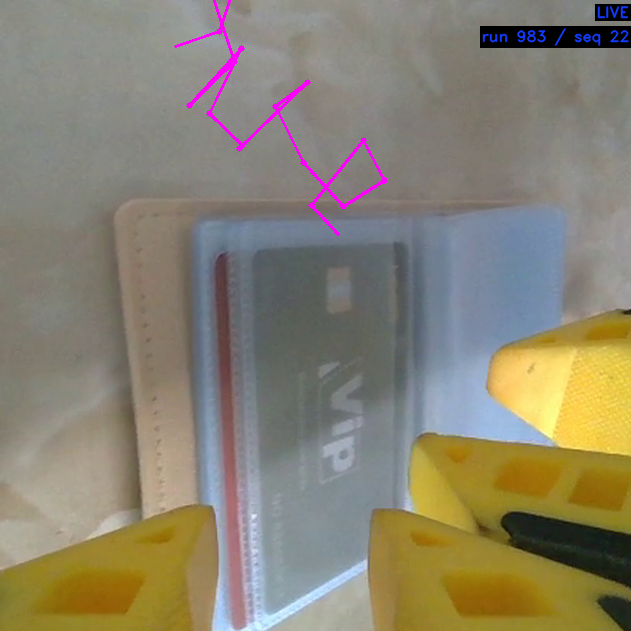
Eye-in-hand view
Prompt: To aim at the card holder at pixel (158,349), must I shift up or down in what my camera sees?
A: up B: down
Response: A

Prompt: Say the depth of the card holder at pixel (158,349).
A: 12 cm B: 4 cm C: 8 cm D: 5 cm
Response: A

